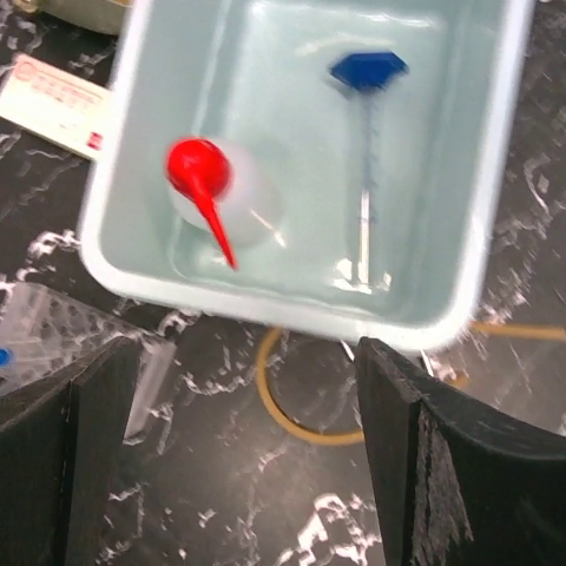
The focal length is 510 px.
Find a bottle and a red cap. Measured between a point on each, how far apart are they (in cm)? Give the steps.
Bottle: at (225, 197), depth: about 30.0 cm
Red cap: at (197, 168), depth: about 27.1 cm
Gap across the image: about 1.6 cm
Depth gap = 30.0 - 27.1 = 2.9 cm
Total distance = sqrt(gap across the image^2 + depth gap^2) = sqrt(1.6^2 + 2.9^2) = 3.3 cm
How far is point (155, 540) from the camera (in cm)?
40.9
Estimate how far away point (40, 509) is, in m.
0.087
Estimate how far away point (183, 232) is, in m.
0.390
